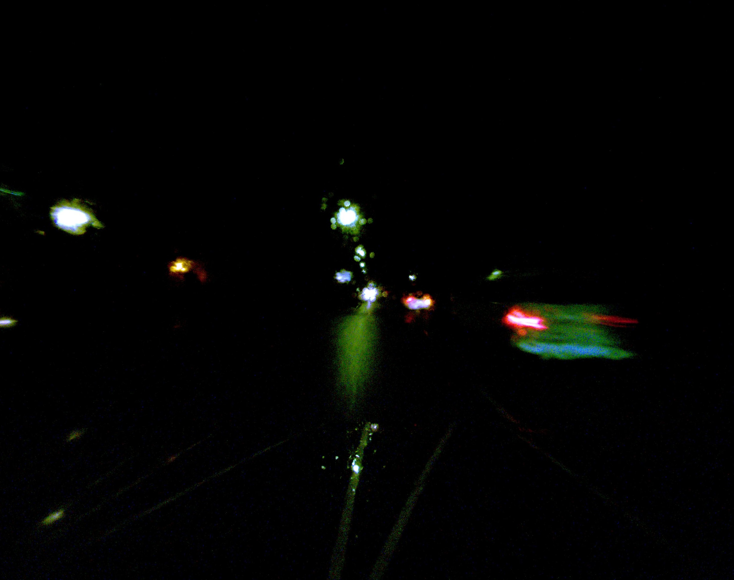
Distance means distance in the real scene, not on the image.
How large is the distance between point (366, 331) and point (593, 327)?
759cm

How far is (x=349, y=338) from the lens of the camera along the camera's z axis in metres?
9.01

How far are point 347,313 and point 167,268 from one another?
25.8 metres

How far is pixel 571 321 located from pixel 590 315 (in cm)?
33

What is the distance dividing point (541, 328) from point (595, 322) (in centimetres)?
74

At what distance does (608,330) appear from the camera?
4071mm

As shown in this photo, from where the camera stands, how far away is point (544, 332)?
4.28 metres

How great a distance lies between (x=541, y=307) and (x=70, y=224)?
7489mm

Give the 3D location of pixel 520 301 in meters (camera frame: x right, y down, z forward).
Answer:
(3.11, 0.18, 5.26)

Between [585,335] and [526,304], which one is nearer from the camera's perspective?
[585,335]

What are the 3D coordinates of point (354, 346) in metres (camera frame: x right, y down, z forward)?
(-0.41, 1.62, 7.81)

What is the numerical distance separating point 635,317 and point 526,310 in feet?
4.85

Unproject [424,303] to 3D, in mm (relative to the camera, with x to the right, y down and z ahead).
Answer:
(4168, 808, 19194)

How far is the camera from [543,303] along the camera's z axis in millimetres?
4341

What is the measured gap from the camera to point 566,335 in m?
4.09

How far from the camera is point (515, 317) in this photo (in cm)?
509

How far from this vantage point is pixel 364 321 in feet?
44.2

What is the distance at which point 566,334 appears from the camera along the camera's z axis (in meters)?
4.08

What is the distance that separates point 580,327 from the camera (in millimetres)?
4075
